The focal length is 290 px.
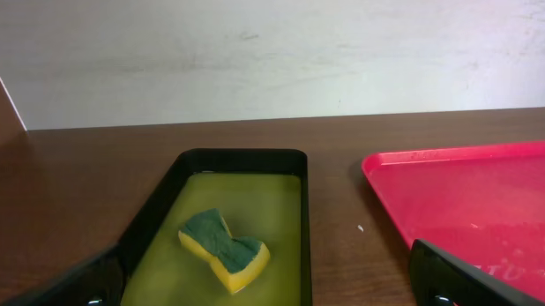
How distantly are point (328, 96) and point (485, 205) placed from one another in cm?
34.4

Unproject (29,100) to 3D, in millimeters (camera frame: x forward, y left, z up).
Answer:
(602, 520, 111)

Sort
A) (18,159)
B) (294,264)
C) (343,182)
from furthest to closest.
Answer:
(18,159), (343,182), (294,264)

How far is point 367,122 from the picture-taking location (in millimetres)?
592

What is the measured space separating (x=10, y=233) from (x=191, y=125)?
13.55 inches

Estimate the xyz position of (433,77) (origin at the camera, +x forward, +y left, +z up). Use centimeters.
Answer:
(59.0, -33.1, 15.6)

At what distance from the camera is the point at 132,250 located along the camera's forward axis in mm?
291

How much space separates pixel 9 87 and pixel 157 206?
20.35 inches

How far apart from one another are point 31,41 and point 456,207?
77.4 cm

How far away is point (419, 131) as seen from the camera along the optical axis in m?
0.541

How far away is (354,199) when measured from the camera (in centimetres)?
38.0

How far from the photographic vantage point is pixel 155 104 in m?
0.609

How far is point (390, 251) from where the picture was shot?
11.91 inches

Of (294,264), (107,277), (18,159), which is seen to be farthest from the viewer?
(18,159)

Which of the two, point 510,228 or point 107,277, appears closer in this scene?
point 107,277

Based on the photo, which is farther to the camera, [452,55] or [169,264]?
[452,55]

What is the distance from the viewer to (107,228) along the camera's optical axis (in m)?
0.351

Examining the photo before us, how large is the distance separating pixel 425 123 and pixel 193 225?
496 mm

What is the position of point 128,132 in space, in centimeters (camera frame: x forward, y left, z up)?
(60.2, 30.6, 4.3)

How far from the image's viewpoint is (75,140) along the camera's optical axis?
0.580 meters

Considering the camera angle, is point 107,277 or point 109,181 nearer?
point 107,277

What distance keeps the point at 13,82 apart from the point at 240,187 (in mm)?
556

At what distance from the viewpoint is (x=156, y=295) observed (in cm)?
26.5
